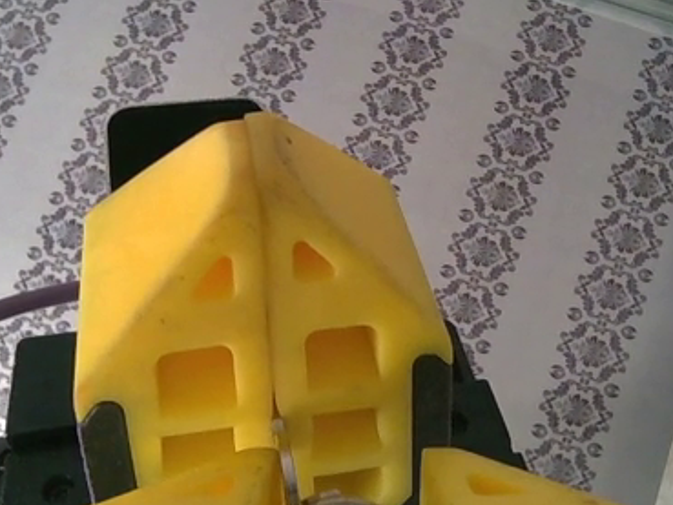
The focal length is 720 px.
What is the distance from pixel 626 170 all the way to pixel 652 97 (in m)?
0.083

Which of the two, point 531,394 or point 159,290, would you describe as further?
point 531,394

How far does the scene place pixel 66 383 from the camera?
0.153m

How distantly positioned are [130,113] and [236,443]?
4.36 inches

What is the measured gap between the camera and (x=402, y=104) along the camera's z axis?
743 mm

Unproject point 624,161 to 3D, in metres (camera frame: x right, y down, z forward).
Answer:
(0.296, -0.094, 0.727)

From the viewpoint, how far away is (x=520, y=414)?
0.709m

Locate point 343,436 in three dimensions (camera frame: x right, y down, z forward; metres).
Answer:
(0.001, 0.026, 0.105)

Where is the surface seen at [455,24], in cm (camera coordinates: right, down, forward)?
(12.6, -24.2, 74.8)

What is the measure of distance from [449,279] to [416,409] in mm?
628

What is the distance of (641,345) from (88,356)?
0.701 m

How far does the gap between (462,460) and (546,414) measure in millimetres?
663

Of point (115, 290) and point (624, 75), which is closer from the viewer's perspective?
point (115, 290)

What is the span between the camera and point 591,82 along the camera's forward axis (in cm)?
73.6

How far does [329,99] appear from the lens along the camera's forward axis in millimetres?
746

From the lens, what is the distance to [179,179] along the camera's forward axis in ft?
0.311

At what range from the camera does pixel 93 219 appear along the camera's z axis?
0.360 ft

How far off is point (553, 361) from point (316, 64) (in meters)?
0.388

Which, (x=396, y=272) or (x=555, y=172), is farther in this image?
(x=555, y=172)

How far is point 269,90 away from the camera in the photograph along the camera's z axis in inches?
29.50

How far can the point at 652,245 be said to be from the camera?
718 mm
